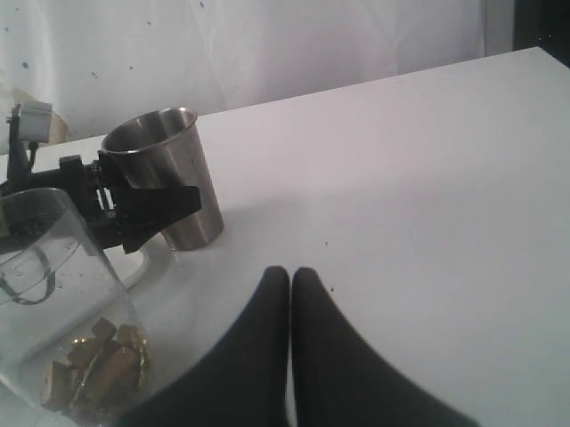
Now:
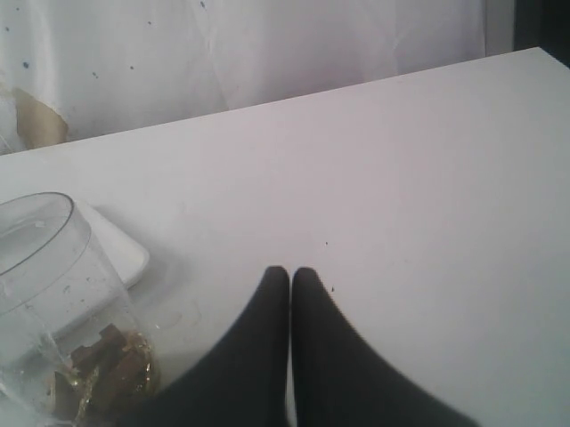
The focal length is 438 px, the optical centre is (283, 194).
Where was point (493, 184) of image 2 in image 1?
[494, 182]
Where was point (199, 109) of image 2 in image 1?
[199, 109]
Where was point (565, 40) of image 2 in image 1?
[565, 39]
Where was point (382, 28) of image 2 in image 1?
[382, 27]
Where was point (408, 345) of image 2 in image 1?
[408, 342]
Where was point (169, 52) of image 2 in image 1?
[169, 52]
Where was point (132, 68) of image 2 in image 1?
[131, 68]
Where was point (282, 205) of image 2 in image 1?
[282, 204]
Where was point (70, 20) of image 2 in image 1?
[70, 21]
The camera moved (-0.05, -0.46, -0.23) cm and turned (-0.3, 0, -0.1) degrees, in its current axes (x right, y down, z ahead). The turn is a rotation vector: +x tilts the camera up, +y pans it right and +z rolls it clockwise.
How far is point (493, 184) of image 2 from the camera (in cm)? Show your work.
In image 1: (494, 182)
Lens distortion: small
With the camera's turn undone = (494, 182) rotated by (0.3, 0, 0.1) degrees = (494, 180)
Shift in y = 180 - 184 = -4 px, too small to triangulate
Depth ~ 45.3 cm
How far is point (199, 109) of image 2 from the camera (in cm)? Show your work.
In image 1: (199, 109)
Lens distortion: small
With the camera's turn undone = (199, 109) rotated by (0.3, 0, 0.1) degrees = (199, 106)
Shift in y = 106 - 109 = -3 px, too small to triangulate
Depth ~ 90.6 cm
